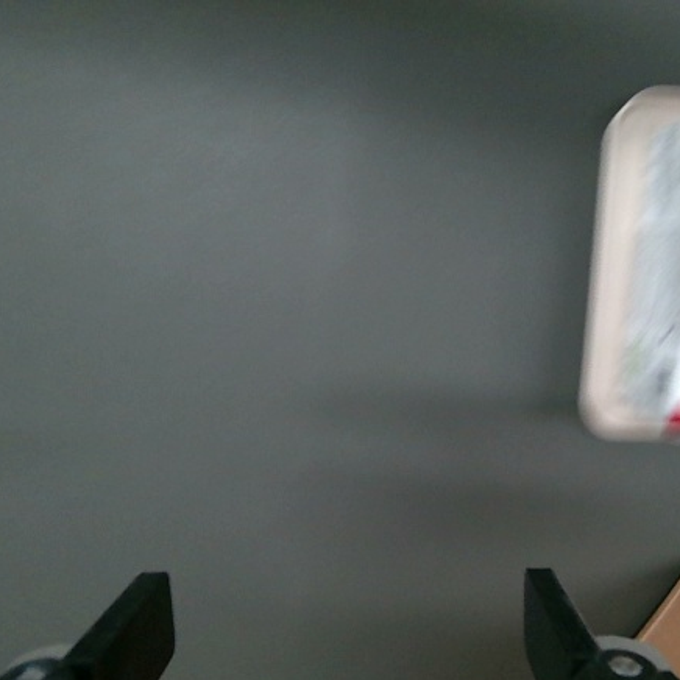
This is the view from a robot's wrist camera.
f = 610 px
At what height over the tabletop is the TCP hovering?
33.2 centimetres
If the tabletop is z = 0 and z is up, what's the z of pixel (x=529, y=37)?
0.0 centimetres
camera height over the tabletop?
48.2 centimetres
